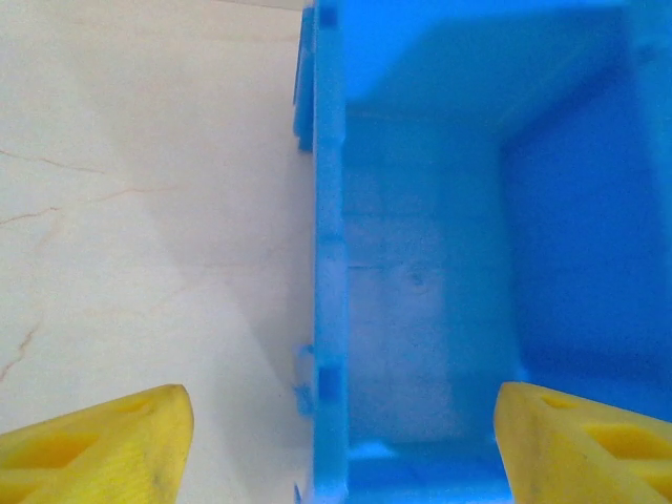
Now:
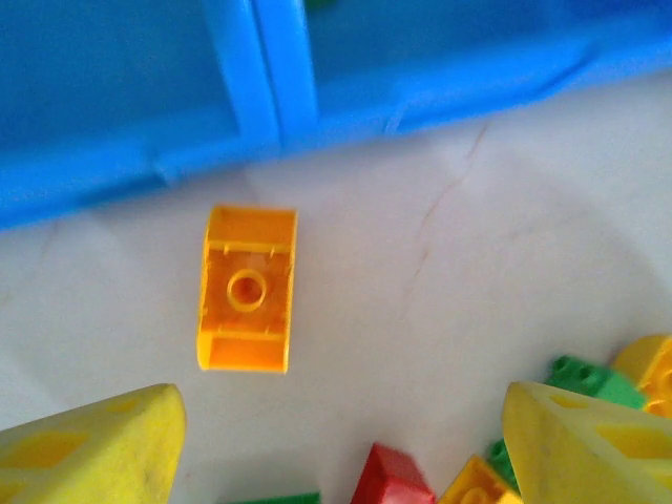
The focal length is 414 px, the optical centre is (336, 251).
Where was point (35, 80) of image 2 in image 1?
[394, 368]
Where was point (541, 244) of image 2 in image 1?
out of view
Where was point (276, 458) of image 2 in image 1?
out of view
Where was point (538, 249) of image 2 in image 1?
out of view
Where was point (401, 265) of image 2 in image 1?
out of view
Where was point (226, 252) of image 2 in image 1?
out of view
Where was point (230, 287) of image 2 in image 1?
out of view
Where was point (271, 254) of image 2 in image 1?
out of view
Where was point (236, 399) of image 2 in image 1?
out of view
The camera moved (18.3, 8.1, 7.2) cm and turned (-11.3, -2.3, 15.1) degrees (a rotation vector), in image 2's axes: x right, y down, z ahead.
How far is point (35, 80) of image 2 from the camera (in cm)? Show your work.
Same point in image 1: (394, 368)
Lens distortion: small
Corrected for the turn = (394, 368) rotated by (11.3, 2.3, -15.1) degrees = (426, 264)
Disparity in x = 426 - 35 = 391 px
Pixels from centre = 426 - 336 = 90 px
Depth = (focal length * move right - pixels from centre * move ahead) / disparity = (414 * 18.3 - 90 * 7.2) / 391 = (7576.2 - 648) / 391 = 6928.2 / 391 = 17.7 cm
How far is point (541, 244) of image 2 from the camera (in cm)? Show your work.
Same point in image 1: out of view, so can't triangulate
Depth: about 19.6 cm
